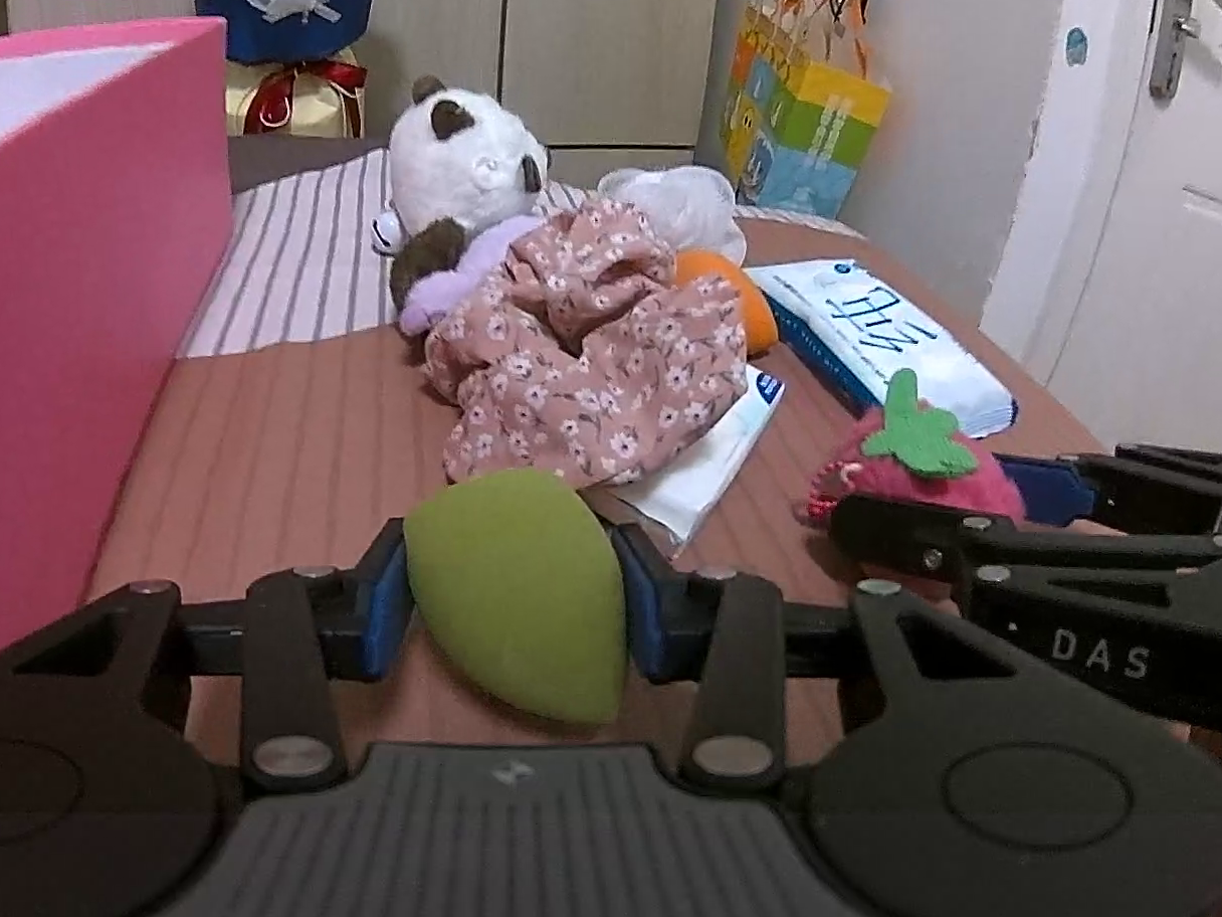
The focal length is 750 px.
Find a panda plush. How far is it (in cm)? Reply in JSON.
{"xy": [468, 168], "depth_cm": 31.4}
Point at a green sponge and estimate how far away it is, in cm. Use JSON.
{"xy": [513, 567], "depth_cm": 12.8}
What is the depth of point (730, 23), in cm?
106.1
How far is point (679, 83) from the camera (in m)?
1.12
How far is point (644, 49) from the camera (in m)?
1.07
